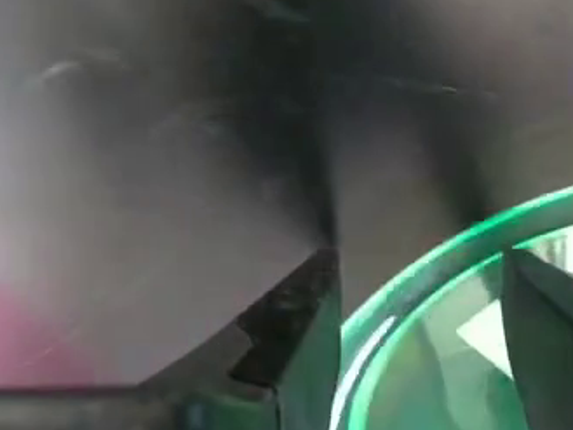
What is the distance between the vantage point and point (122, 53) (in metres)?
0.102

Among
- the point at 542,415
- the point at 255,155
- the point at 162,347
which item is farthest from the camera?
the point at 162,347

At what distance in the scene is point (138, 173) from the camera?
0.113m

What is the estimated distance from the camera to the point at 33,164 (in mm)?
114

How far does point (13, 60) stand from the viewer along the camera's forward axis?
0.343 ft

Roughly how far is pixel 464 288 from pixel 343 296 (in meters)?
0.026

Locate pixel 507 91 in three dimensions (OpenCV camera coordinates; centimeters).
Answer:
(4.1, -2.3, 9.9)

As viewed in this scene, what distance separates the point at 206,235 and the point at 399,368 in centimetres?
5.1

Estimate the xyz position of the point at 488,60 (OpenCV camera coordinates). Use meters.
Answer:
(0.036, -0.028, 0.096)

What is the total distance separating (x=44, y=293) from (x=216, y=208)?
43 mm

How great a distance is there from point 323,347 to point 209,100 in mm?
49

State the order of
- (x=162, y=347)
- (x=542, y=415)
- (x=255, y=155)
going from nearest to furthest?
(x=542, y=415) < (x=255, y=155) < (x=162, y=347)

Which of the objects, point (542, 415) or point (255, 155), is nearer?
point (542, 415)

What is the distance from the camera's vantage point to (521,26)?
0.093 m

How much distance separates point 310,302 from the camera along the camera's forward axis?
81 millimetres

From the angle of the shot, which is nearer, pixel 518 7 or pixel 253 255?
pixel 518 7

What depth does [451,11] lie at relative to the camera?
0.093m

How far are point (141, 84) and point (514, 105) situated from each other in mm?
68

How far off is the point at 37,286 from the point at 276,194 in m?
0.055

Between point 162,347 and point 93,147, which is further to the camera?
point 162,347

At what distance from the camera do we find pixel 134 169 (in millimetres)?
112

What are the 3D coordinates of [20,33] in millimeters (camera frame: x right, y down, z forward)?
(-45, -31, 102)

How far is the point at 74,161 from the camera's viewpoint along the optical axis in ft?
0.370
